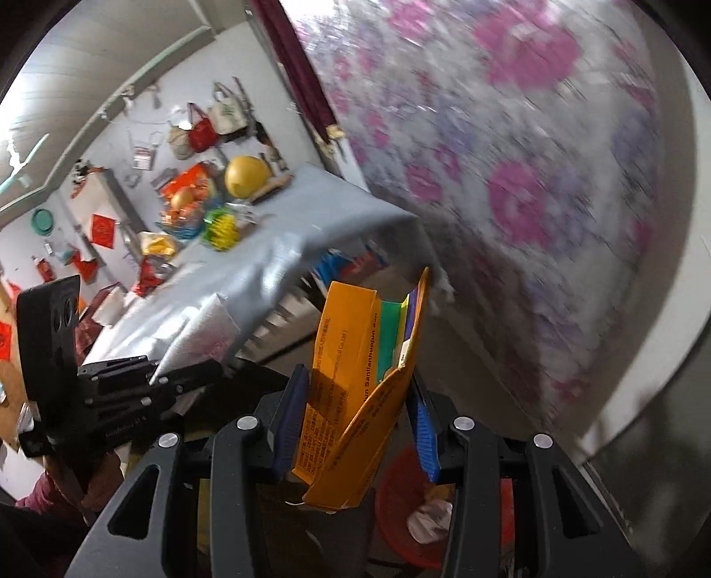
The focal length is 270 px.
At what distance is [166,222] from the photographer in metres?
0.669

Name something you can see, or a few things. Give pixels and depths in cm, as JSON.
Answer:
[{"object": "crumpled orange cardboard box", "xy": [356, 383], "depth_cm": 11.5}, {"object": "bin", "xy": [400, 511], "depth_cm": 32.5}, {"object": "pale crumpled scrap", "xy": [429, 518], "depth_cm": 30.8}]

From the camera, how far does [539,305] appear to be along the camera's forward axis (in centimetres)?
26.2

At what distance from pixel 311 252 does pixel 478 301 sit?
0.389 metres

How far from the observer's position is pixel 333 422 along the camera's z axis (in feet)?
0.372

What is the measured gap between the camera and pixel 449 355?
894 millimetres

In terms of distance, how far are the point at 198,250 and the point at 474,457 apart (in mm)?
586

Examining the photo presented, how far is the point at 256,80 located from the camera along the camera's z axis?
1.738m

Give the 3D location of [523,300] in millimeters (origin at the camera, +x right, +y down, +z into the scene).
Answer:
(211, -3, 302)

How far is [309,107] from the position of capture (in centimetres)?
102.3

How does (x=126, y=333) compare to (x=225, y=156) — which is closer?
(x=126, y=333)

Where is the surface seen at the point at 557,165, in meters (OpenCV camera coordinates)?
(0.152, -0.104, 0.147)

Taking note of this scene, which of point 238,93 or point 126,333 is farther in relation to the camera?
point 238,93

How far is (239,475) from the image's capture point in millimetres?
49

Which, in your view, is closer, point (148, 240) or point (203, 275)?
point (203, 275)

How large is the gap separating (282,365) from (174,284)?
715 millimetres

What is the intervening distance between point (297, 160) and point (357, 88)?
2.062 metres

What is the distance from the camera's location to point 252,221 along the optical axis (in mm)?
405
